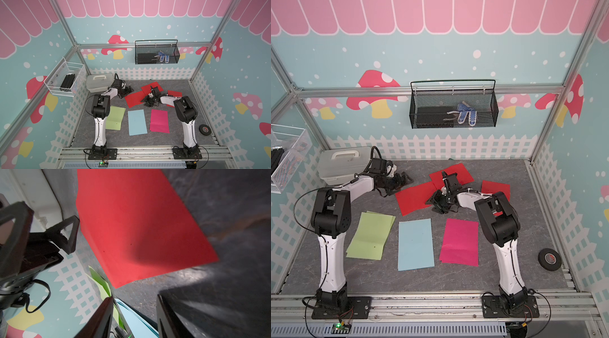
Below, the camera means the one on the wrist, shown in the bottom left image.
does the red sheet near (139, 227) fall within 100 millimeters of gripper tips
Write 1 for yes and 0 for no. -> 1
